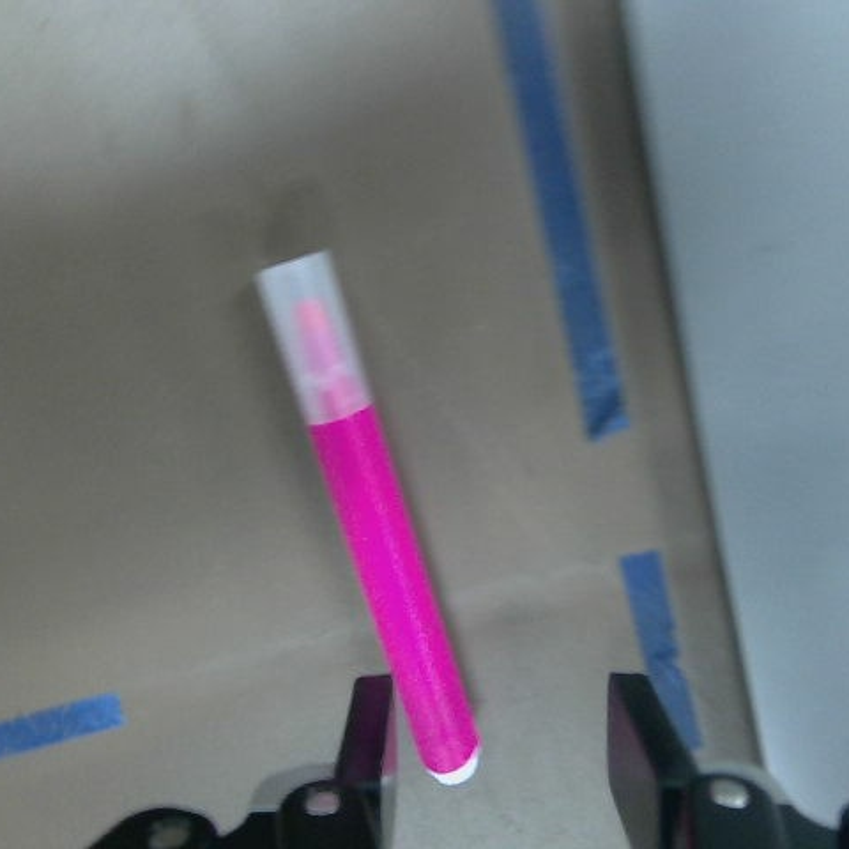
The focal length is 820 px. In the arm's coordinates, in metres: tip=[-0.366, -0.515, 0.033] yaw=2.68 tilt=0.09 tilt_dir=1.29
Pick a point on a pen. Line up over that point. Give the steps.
Pen: at (299, 290)
Going straight down, the gripper lands at: (483, 616)
Error right in the image ≈ -0.041 m
Error up in the image ≈ 0.082 m
Image right, in the arm's axes = (cos(yaw), sin(yaw)) = (cos(2.68), sin(2.68)) = (-0.895, 0.445)
Image up, in the arm's axes = (-sin(yaw), cos(yaw)) = (-0.445, -0.895)
Move = error right × image right + error up × image up = -0.041 × (-0.895, 0.445) + 0.082 × (-0.445, -0.895) = (0.000, -0.092) m
Goal = tip + move = (-0.366, -0.515) + (0.000, -0.092) = (-0.366, -0.607) m
Distance to move = √(0.000² + (-0.092)²) = 0.092 m
Lined up already (within 0.02 m)? 0.092 ≥ 0.02, so no
